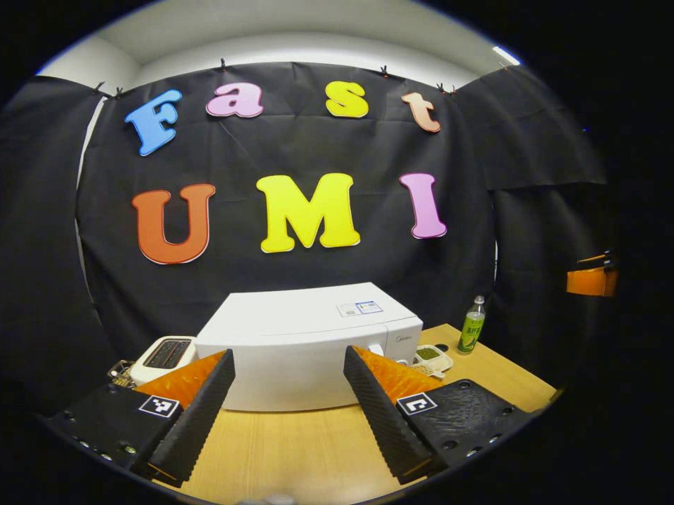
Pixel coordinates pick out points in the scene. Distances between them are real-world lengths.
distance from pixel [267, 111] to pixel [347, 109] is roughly 335 millimeters
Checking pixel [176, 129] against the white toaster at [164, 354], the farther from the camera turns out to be pixel [176, 129].
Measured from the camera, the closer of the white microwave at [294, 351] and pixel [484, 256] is the white microwave at [294, 351].
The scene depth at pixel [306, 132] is 733 millimeters.
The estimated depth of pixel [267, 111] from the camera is 677 millimeters.
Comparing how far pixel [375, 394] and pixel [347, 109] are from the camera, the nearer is pixel [375, 394].
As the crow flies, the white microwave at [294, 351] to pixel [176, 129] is 899 millimeters.
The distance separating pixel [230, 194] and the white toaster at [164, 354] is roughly 579 millimeters.
